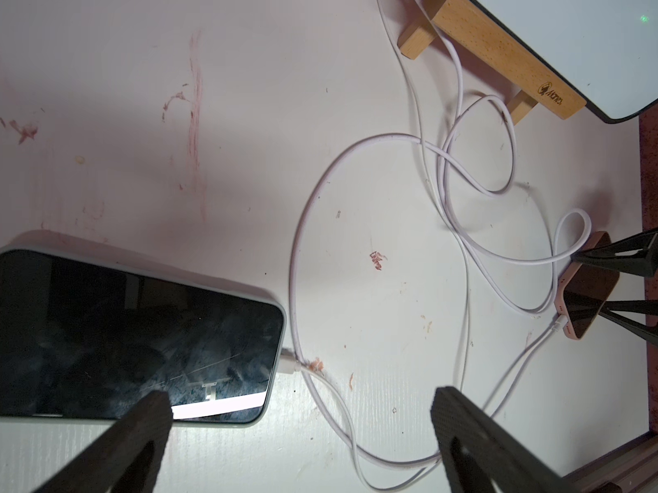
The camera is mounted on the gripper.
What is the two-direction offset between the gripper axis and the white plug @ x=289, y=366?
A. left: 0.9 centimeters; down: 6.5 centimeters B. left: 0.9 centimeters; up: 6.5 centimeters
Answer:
A
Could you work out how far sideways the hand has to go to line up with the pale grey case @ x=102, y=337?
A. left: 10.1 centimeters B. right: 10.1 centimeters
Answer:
A
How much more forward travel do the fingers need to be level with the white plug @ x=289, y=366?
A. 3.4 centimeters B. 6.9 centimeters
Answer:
B
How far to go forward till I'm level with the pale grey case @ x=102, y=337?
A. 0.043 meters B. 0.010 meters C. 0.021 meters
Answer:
A
